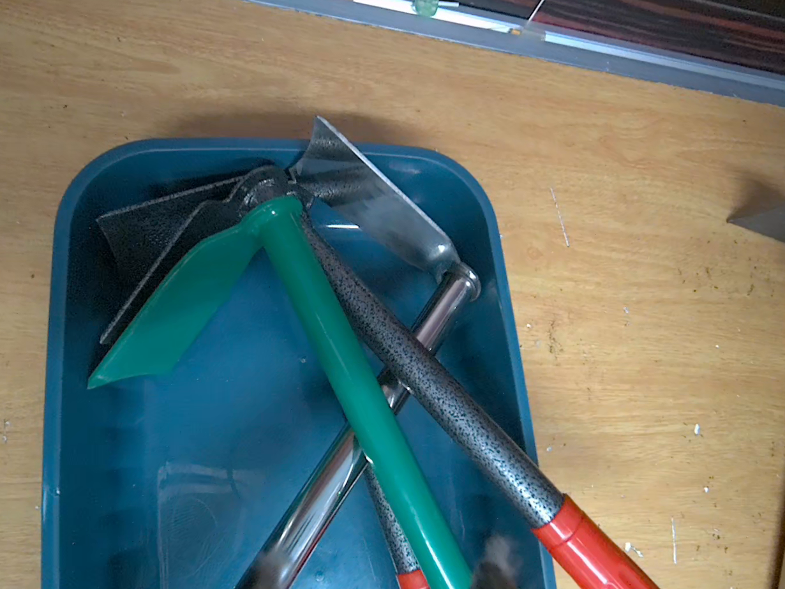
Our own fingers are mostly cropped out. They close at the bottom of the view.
To get my fingers lined up with the green plastic hoe at x=336, y=365, which way and how far do I move sideways? left 0.5 in
Going 10 in along the direction the fingers point: short of the green plastic hoe at x=336, y=365 still? no
